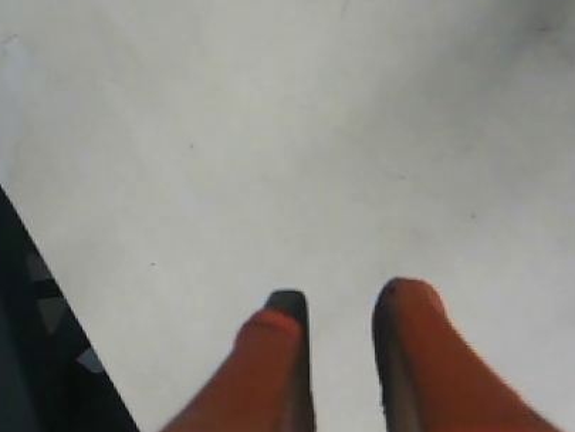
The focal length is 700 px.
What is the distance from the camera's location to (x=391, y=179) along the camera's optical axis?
24.3 centimetres

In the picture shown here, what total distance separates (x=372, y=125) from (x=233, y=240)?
0.243 ft

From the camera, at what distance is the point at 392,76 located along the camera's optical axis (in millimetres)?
239

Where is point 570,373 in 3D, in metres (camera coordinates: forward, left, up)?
(0.218, -0.088, -0.049)

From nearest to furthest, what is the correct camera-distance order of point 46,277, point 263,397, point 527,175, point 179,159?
point 263,397 < point 527,175 < point 179,159 < point 46,277

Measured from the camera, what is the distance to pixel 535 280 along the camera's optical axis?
0.725 feet

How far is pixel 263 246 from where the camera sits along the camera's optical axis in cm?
27.2

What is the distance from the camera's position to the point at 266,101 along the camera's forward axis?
0.874 ft

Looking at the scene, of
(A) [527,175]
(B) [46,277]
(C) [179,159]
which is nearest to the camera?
(A) [527,175]

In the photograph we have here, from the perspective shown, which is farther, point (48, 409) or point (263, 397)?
point (48, 409)

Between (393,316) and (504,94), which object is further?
(504,94)

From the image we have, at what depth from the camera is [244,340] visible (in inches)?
3.96

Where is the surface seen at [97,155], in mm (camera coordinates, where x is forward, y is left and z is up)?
(312, 83, 27)

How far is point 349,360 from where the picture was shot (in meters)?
0.26

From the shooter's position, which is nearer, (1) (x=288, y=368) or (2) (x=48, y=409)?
(1) (x=288, y=368)

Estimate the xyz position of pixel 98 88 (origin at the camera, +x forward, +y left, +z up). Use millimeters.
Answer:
(309, 82, 56)

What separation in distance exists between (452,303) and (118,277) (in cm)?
14.8

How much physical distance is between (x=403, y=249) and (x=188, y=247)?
0.308 ft

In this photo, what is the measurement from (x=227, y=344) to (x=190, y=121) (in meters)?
0.09

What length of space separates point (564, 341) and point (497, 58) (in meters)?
0.09

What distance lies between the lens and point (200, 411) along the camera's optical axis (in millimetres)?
84

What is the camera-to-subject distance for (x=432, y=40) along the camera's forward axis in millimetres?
231

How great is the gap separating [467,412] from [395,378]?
26 millimetres
